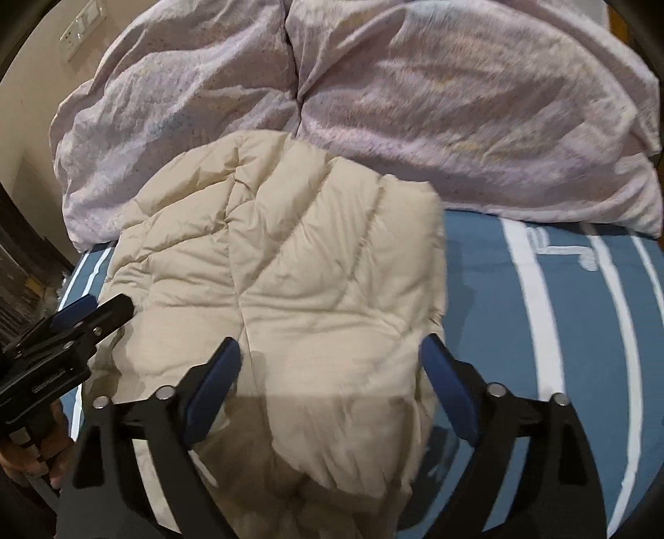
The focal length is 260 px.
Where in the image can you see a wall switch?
(81, 29)

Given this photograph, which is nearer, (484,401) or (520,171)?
(484,401)

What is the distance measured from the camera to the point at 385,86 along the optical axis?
181 millimetres

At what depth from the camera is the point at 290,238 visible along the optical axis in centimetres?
13.4

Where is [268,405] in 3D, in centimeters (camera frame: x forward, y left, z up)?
(10.6, 3.0, -6.4)

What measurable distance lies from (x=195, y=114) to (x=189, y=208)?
0.167 meters

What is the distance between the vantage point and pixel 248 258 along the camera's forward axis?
0.435 ft

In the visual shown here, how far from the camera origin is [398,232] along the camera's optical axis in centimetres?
11.8

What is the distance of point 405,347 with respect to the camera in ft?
0.375

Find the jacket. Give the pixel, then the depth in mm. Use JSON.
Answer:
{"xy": [332, 346], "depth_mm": 119}

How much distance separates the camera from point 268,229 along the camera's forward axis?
0.441 feet

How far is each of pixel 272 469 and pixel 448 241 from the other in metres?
0.228

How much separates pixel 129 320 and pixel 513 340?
0.284 m

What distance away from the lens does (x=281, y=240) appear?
0.135 meters

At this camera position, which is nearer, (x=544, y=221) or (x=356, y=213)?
(x=356, y=213)

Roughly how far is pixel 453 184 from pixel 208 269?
0.224 meters

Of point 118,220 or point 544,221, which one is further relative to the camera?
point 118,220

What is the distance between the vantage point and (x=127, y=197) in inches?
12.06

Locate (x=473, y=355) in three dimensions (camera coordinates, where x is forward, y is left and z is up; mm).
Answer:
(163, -106, -64)
